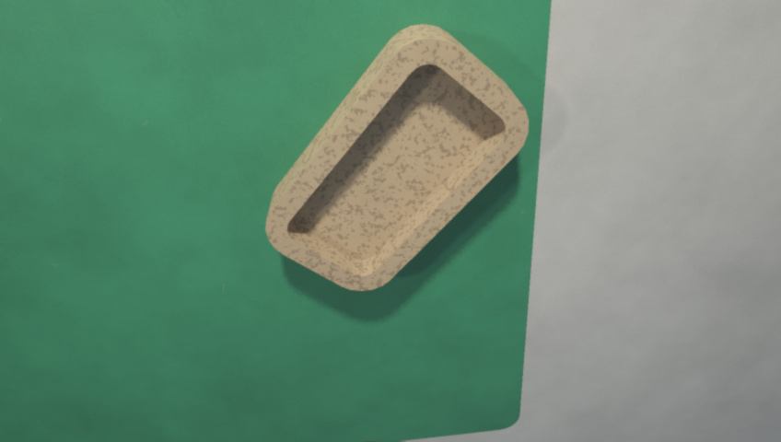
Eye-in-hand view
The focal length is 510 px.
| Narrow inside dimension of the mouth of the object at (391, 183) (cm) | 4.6 |
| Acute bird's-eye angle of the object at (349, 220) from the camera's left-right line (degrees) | 51 |
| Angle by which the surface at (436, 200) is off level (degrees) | 89 |
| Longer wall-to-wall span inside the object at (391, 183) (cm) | 9.5 |
